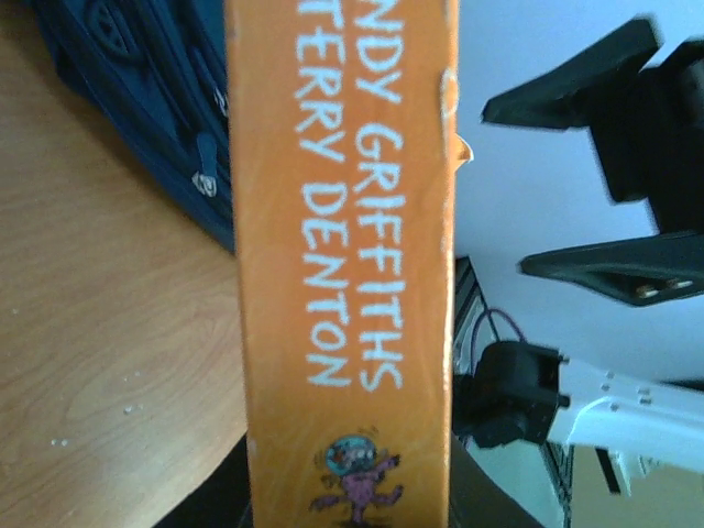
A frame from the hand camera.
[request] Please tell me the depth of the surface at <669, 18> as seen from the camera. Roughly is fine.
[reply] 48 cm.
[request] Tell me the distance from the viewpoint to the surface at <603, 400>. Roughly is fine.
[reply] 35 cm.
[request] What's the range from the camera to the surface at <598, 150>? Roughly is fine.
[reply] 25 cm.
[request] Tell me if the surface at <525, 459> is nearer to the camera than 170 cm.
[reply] Yes.
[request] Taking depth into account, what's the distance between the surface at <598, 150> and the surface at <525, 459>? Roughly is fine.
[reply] 63 cm.
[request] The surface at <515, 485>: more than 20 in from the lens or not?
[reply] Yes.
